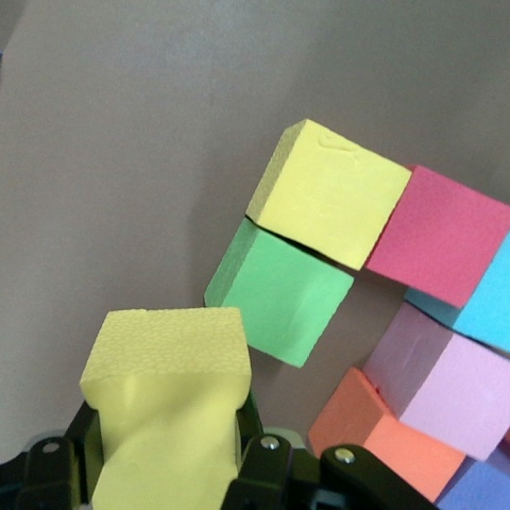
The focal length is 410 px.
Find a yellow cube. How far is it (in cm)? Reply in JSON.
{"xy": [328, 193], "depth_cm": 21.2}
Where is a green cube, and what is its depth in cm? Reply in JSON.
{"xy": [281, 290], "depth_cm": 22.3}
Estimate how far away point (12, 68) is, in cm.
26.0
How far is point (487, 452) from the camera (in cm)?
23.7
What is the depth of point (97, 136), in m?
0.27
